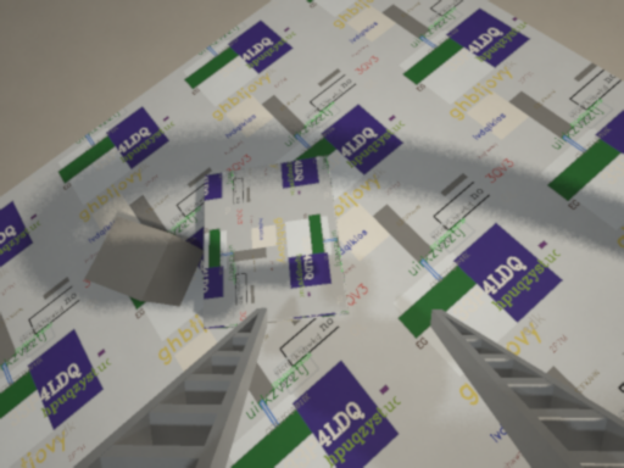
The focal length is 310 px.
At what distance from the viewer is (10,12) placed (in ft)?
5.52

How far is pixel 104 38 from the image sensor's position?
1519 mm

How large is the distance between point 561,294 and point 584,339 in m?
0.03

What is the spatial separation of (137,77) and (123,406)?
5.146ft

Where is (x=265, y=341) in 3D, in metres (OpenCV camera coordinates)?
(-0.039, 0.090, 0.260)

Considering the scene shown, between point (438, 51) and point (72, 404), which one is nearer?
point (72, 404)

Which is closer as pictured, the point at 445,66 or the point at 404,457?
the point at 404,457

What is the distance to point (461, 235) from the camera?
26.5 centimetres

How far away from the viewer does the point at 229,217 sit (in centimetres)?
26.4

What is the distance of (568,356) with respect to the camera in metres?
0.23

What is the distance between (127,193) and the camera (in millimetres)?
324

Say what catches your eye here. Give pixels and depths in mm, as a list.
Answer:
- box [272, 244]: 252 mm
- block [145, 263]: 237 mm

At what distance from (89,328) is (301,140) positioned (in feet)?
0.88

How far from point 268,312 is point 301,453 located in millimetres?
108

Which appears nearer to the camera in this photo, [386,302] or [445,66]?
[386,302]

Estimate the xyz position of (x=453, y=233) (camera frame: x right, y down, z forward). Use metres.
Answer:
(0.122, -0.001, 0.267)

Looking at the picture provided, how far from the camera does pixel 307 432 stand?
23.6cm

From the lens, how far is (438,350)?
0.24 meters
